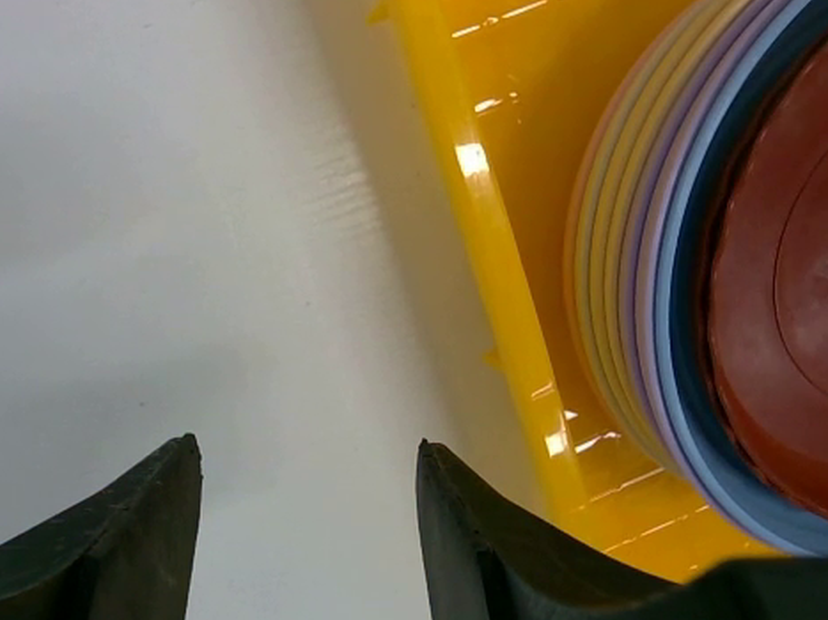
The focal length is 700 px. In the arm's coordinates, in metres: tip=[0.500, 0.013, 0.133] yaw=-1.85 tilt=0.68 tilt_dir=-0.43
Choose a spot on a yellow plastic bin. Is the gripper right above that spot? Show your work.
Yellow plastic bin: at (523, 34)
Spot straight below the gripper: (287, 361)
Error right in the image ≈ 0.085 m
Error up in the image ≈ 0.115 m
Image right, in the arm's axes = (cos(yaw), sin(yaw)) = (cos(-1.85), sin(-1.85)) = (-0.276, -0.961)
Image up, in the arm's axes = (-sin(yaw), cos(yaw)) = (0.961, -0.276)
Move = error right · image right + error up · image up = 0.085 · (-0.276, -0.961) + 0.115 · (0.961, -0.276) = (0.087, -0.113) m
New position = tip + move = (0.500, 0.013) + (0.087, -0.113) = (0.587, -0.100) m
Distance to move = √(0.087² + (-0.113)²) = 0.143 m
Lined up (within 0.02 m)? 0.143 ≥ 0.02, so no
